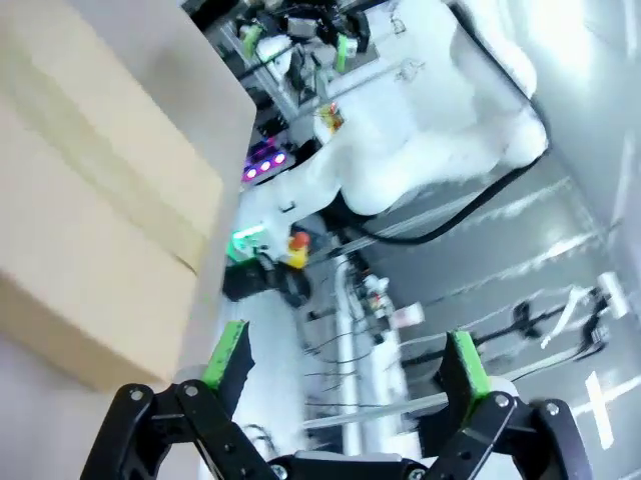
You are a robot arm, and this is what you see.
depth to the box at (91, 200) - 0.224 meters
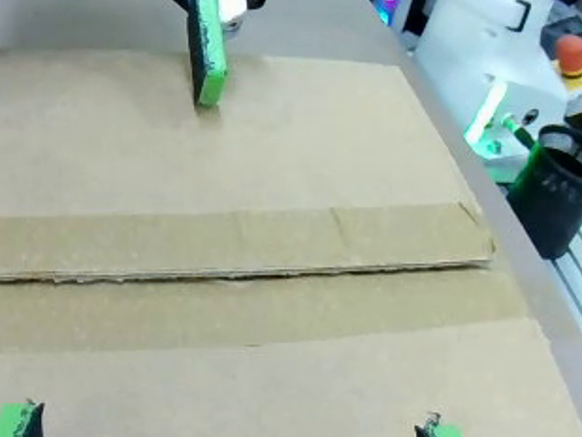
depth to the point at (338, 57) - 0.519 meters
